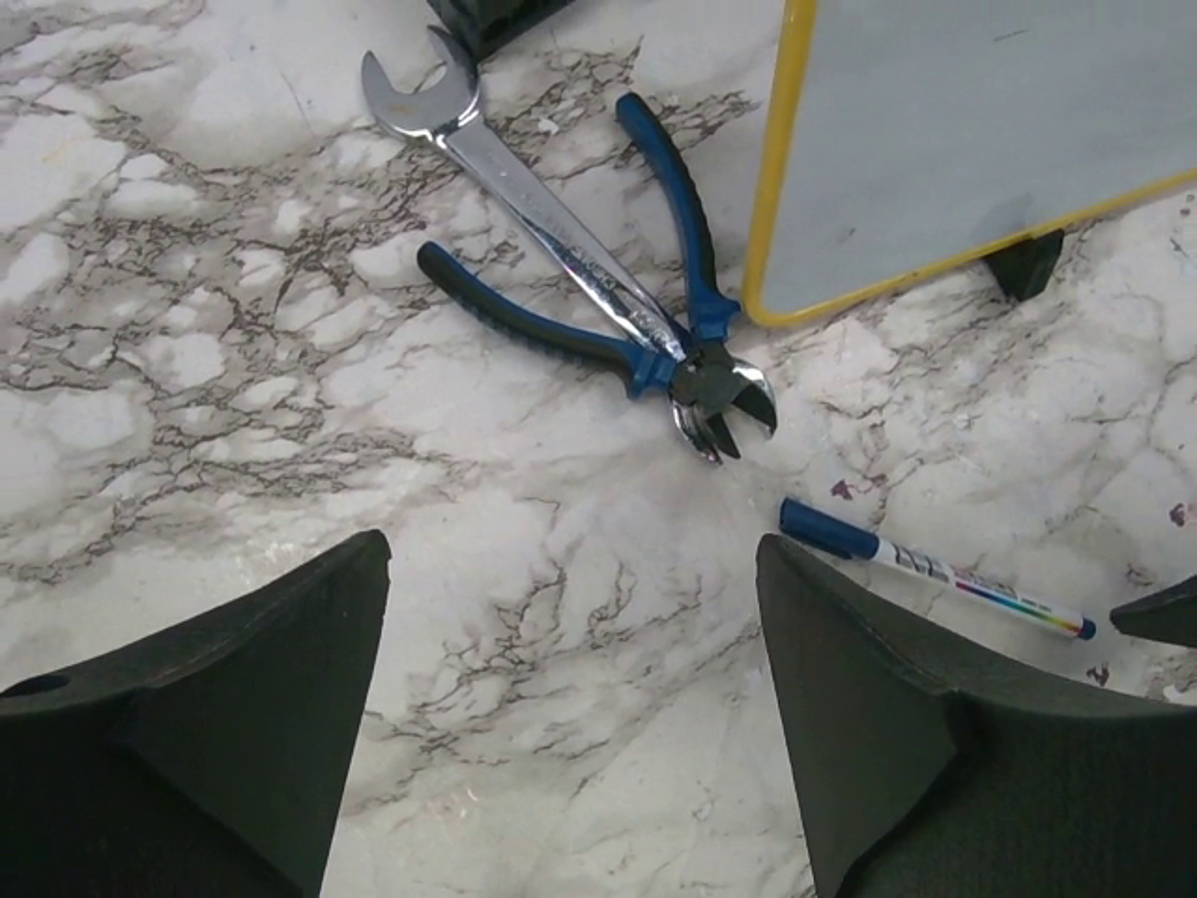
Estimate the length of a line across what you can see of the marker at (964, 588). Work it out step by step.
True size ≈ 14.3 cm
Edges: (781, 515), (1092, 639)
Apparent size = √((1092 − 781)² + (639 − 515)²) = 335 px
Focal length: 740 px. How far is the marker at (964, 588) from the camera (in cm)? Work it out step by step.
Depth = focal length × true size ÷ apparent size = 740 × 14.3 ÷ 335 = 31.6 cm
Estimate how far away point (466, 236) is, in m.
0.301
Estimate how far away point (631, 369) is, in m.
0.277
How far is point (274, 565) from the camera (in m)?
0.284
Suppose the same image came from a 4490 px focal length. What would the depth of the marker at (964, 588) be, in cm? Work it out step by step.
Depth = focal length × true size ÷ apparent size = 4490 × 14.3 ÷ 335 = 191.7 cm
